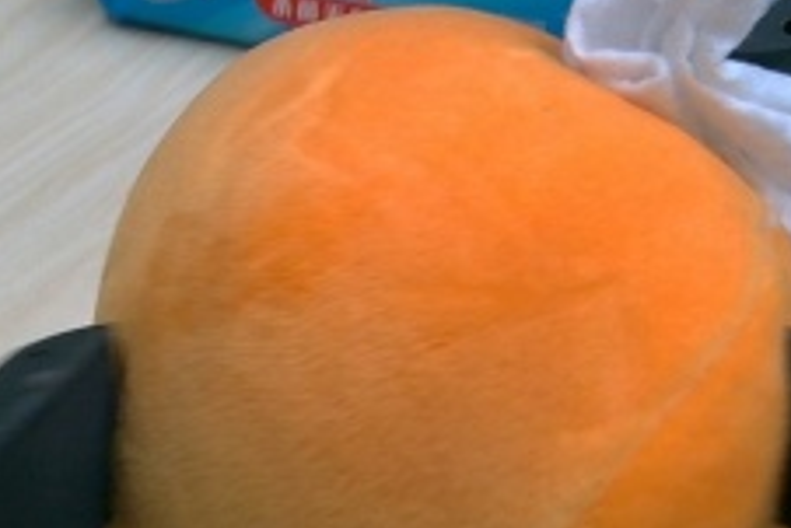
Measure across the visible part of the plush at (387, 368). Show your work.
Actual size ~ 7.3 cm
Edge pixels: (126, 365), (788, 374)
Apparent size = sqrt((788 - 126)**2 + (374 - 365)**2) = 662 px
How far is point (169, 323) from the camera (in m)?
0.08
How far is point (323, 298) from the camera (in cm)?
7.6
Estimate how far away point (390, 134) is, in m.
0.08
